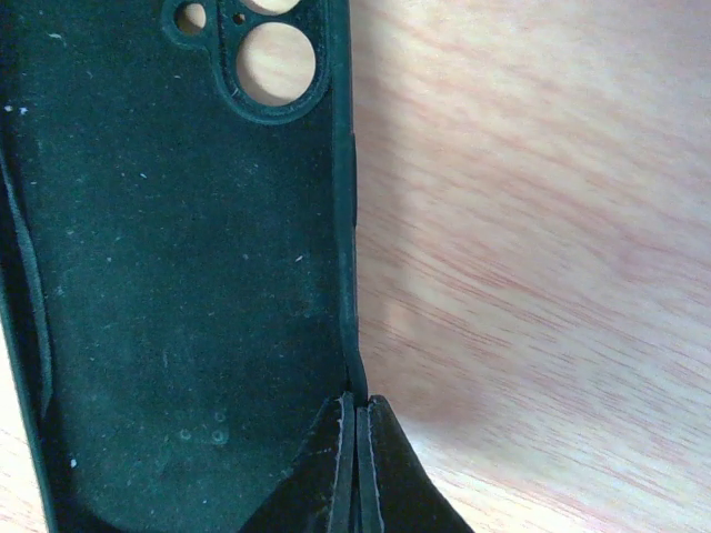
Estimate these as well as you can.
**Question:** Of the two, pixel (138, 176) and pixel (608, 496), which is closest to the camera? Answer in a sentence.
**Answer:** Comparing pixel (138, 176) and pixel (608, 496), the smaller distance from the camera belongs to pixel (138, 176).

**Question:** Work out how far pixel (666, 257) is from the camera's viewpoint. Give it in centimeters. Answer in a sentence.
**Answer:** The camera sees pixel (666, 257) at a depth of 10 cm.

**Question:** camera to pixel (33, 430) distance pls
Give it in centimeters. Answer in a sentence.
**Answer:** Pixel (33, 430) has a depth from the camera of 11 cm.

